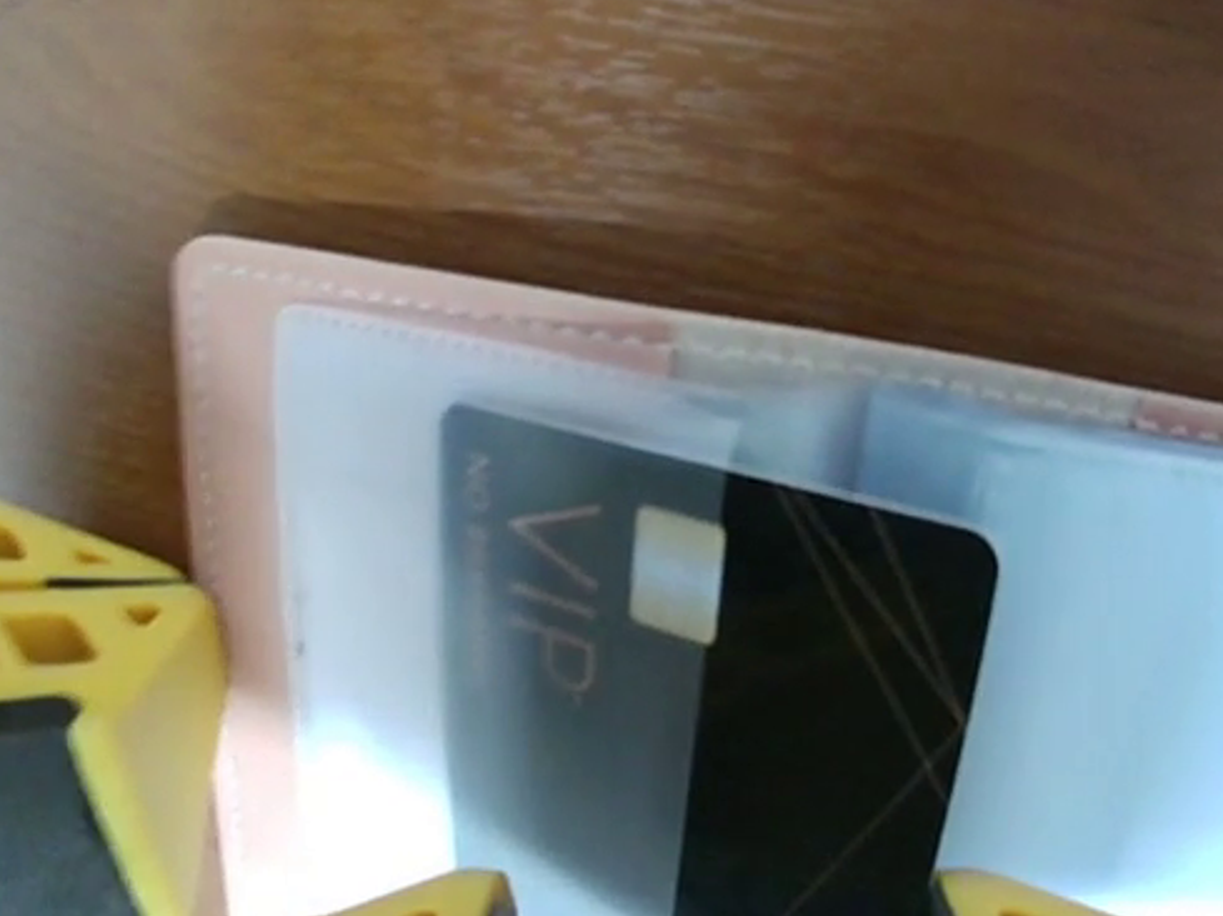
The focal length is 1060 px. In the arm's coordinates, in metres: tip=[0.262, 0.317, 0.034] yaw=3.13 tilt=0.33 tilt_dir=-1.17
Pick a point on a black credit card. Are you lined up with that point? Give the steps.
Black credit card: at (769, 664)
Going straight down, the gripper lands at: (789, 838)
Offset right in the image: about -0.002 m
Offset up in the image: about 0.019 m
Image right, in the arm's axes = (cos(yaw), sin(yaw)) = (cos(3.13), sin(3.13)) = (-1.000, 0.012)
Image up, in the arm's axes = (-sin(yaw), cos(yaw)) = (-0.012, -1.000)
Move = offset right * image right + offset up * image up = -0.002 * (-1.000, 0.012) + 0.019 * (-0.012, -1.000) = (0.002, -0.019) m
Goal = tip + move = (0.262, 0.317) + (0.002, -0.019) = (0.264, 0.298) m
Distance to move = sqrt(0.002^2 + (-0.019)^2) = 0.019 m
Lined up (within 0.02 m)? 0.019 < 0.02, so yes
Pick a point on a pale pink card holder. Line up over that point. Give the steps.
Pale pink card holder: at (243, 364)
Going straight down, the gripper lands at: (789, 838)
Offset right in the image: about -0.066 m
Offset up in the image: about 0.044 m
Image right, in the arm's axes = (cos(yaw), sin(yaw)) = (cos(3.13), sin(3.13)) = (-1.000, 0.012)
Image up, in the arm's axes = (-sin(yaw), cos(yaw)) = (-0.012, -1.000)
Move = offset right * image right + offset up * image up = -0.066 * (-1.000, 0.012) + 0.044 * (-0.012, -1.000) = (0.065, -0.045) m
Goal = tip + move = (0.262, 0.317) + (0.065, -0.045) = (0.327, 0.272) m
Distance to move = sqrt(0.065^2 + (-0.045)^2) = 0.079 m
Lined up before the move (within 0.02 m)? 0.079 >= 0.02, so no
